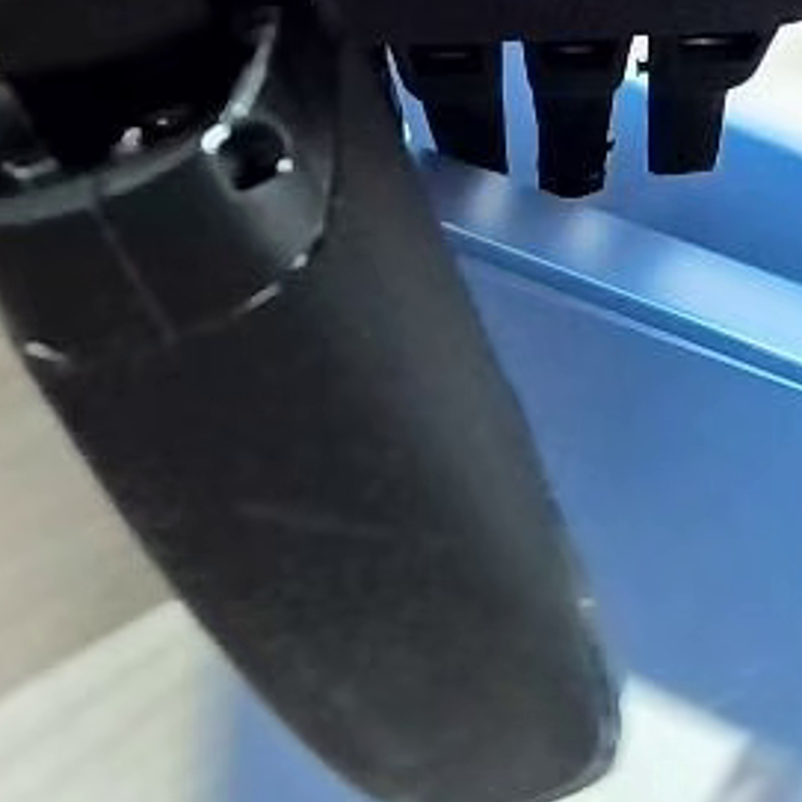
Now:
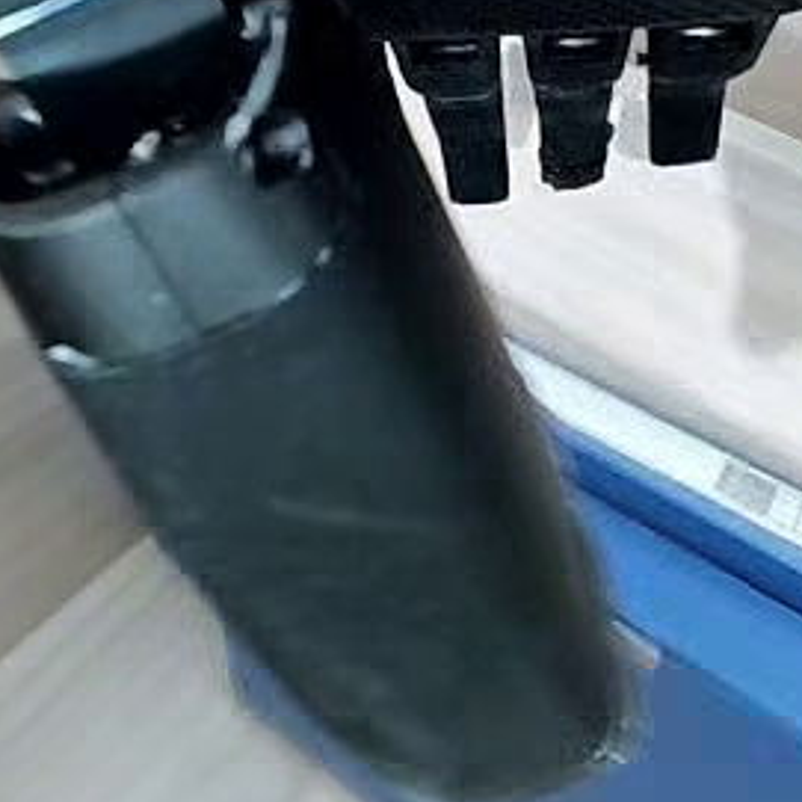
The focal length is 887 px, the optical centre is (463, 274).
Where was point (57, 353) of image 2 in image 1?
on the gripper
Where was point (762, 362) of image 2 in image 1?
out of view
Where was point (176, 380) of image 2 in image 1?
on the gripper
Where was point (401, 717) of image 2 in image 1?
on the gripper
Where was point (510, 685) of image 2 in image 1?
on the gripper
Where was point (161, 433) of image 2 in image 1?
on the gripper
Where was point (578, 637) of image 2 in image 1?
on the gripper
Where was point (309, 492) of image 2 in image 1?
on the gripper
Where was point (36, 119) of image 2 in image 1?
on the gripper
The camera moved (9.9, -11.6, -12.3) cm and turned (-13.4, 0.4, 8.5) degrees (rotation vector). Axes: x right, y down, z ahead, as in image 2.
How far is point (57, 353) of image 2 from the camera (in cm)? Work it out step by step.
Same point in image 1: it moves with the camera, so can't triangulate
Depth ≈ 6.2 cm
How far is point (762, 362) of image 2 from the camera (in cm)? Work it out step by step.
Same point in image 1: out of view, so can't triangulate
Depth ≈ 27.3 cm
